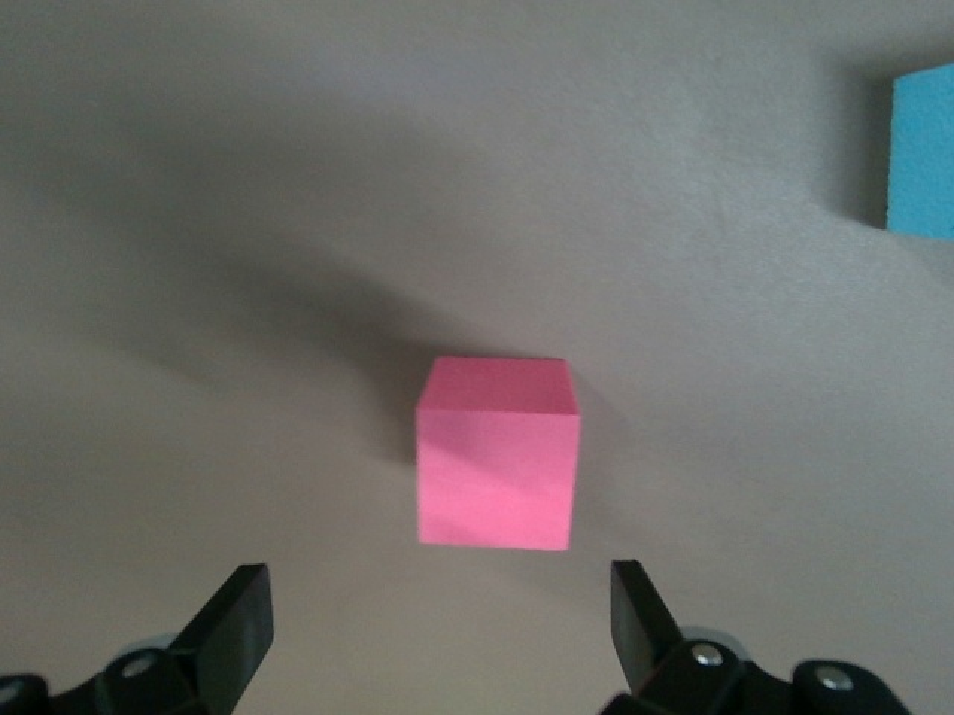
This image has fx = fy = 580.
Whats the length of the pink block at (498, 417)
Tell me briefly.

Somewhere around 79mm.

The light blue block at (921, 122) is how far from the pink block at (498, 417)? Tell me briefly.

Roughly 185mm.

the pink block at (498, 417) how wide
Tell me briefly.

Close to 56mm.

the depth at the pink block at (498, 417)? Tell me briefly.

201mm.

